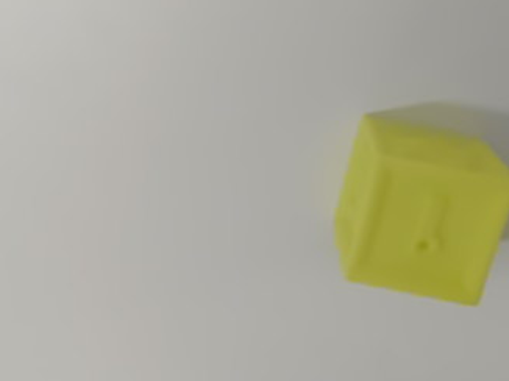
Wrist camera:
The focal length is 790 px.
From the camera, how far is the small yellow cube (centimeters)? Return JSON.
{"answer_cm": 29.8}
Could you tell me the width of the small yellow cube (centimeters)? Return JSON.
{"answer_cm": 6.6}
